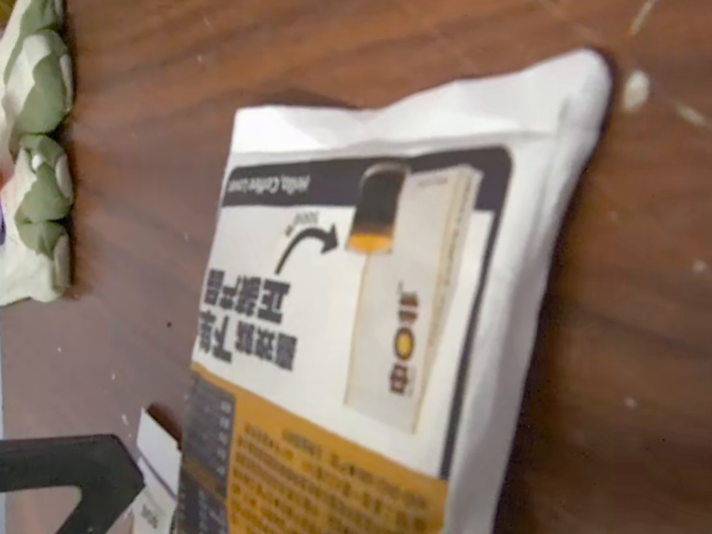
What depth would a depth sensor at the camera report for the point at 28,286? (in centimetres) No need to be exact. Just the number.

32

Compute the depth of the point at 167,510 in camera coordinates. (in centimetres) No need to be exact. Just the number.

18

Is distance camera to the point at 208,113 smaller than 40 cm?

yes

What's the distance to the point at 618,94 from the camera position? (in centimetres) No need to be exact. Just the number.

8

